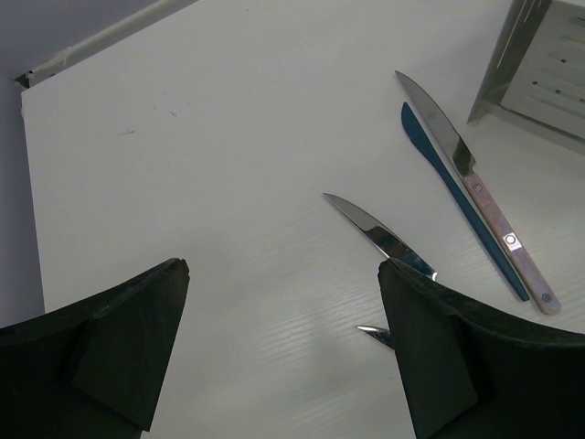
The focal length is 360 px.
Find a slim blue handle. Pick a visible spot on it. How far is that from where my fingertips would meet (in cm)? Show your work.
Where the fingertips would meet: pixel (281, 263), depth: about 14.9 cm
Slim blue handle: pixel (411, 123), depth: about 31.1 cm
Ahead = object depth - fingertip depth = 31.1 - 14.9 = 16.2 cm
Right of the fingertips: about 10.8 cm
Down from the fingertips: about -10.4 cm
Straight-line distance = sqrt(ahead^2 + right^2 + down^2) = sqrt(16.2^2 + 10.8^2 + (-10.4)^2) = 22.1 cm
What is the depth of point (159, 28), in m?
0.42
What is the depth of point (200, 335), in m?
0.30
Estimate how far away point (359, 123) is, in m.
0.32
